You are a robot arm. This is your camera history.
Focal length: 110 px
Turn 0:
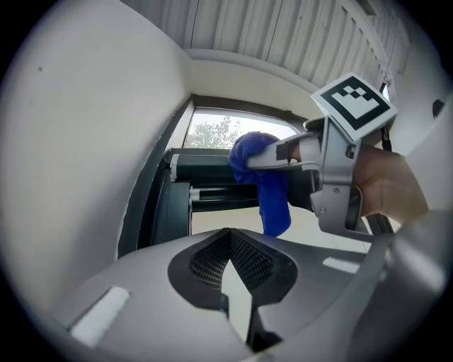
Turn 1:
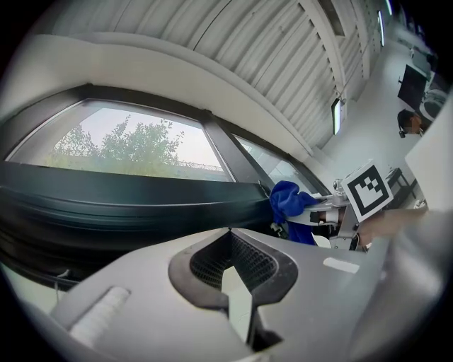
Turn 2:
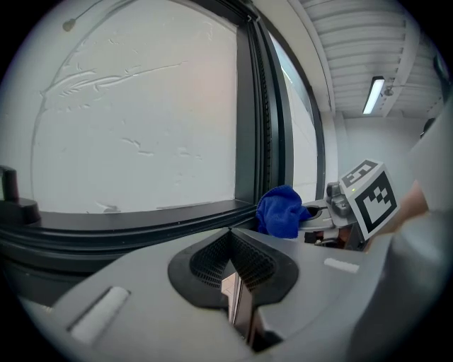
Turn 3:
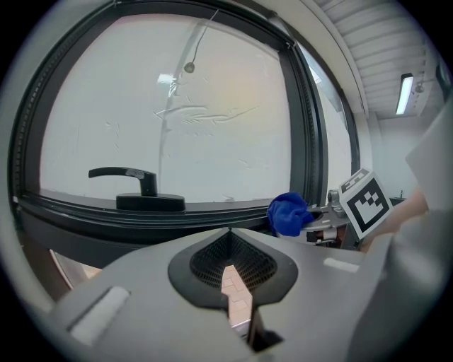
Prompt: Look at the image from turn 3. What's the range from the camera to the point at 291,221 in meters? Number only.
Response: 0.141

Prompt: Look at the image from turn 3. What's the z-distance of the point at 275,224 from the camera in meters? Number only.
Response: 0.157

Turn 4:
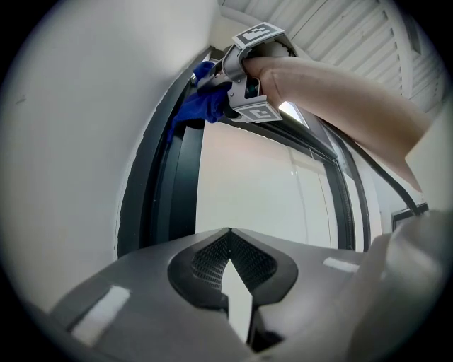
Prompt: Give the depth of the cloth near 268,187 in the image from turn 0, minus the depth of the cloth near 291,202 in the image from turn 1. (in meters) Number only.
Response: -0.029

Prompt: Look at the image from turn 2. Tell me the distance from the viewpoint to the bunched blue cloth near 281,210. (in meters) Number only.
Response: 0.131

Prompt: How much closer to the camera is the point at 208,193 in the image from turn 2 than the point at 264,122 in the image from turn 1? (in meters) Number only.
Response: 0.881

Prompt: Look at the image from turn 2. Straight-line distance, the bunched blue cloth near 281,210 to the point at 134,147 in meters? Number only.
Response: 0.221

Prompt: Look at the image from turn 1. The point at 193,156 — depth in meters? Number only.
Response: 0.505

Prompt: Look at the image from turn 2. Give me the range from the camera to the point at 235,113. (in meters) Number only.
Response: 0.239

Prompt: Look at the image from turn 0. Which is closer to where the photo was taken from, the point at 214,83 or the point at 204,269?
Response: point at 204,269

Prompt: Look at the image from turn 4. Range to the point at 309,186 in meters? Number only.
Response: 0.414

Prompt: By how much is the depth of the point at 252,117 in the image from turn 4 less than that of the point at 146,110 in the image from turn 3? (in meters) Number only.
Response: 0.022

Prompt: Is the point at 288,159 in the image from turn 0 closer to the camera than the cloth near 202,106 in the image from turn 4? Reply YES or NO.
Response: YES

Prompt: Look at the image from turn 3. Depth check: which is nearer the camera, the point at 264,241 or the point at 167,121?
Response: point at 264,241

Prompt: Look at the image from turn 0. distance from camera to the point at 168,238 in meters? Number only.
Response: 0.113

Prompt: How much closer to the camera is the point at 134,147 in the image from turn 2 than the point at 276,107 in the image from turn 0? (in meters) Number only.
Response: 0.765

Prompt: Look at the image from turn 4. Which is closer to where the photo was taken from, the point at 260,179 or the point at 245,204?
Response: point at 245,204

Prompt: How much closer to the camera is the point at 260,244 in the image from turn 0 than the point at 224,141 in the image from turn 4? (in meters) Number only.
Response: 0.235

